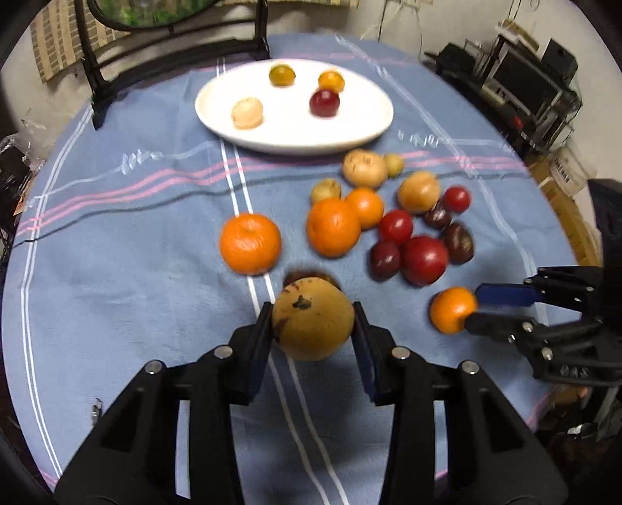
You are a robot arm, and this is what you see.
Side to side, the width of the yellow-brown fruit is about 39 millimetres.
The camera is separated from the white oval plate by 203 millimetres.
